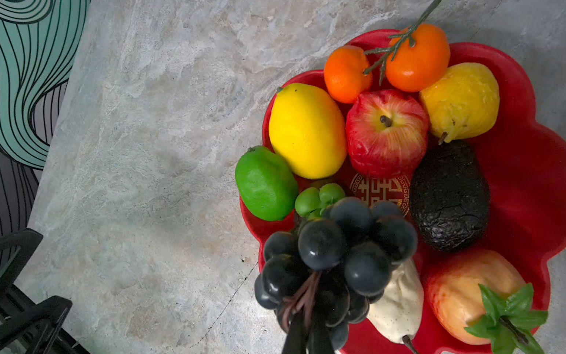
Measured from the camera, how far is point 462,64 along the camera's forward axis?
0.166 m

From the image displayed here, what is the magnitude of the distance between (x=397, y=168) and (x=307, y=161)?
0.071 meters

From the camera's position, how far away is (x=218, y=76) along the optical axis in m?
0.345

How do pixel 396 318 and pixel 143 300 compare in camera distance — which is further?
pixel 143 300

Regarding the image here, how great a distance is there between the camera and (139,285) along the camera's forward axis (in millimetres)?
362

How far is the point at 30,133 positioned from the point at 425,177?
0.674m

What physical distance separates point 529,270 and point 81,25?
75.9 cm

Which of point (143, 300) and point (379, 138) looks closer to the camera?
point (379, 138)

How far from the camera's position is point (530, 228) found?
0.155 m

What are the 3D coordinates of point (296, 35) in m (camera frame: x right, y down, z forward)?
(0.018, -0.158, 0.301)

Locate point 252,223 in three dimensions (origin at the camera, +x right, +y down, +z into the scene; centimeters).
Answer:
(-2.7, 4.2, 24.1)

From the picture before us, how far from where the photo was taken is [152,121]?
1.279 feet

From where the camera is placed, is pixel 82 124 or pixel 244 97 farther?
pixel 82 124

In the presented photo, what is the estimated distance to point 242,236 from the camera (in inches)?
11.84

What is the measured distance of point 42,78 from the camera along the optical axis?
511mm

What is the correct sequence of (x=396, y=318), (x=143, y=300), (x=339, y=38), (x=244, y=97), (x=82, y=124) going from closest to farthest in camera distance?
1. (x=396, y=318)
2. (x=339, y=38)
3. (x=244, y=97)
4. (x=143, y=300)
5. (x=82, y=124)

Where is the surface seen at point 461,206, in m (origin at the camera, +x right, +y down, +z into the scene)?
(0.125, 0.019, 0.162)

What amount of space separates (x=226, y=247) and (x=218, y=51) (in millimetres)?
245

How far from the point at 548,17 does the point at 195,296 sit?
45.0 centimetres

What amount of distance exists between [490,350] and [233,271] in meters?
0.247

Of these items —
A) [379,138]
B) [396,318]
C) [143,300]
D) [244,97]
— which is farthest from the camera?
[143,300]

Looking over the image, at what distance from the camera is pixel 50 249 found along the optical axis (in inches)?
18.13

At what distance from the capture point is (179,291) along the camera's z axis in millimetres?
332
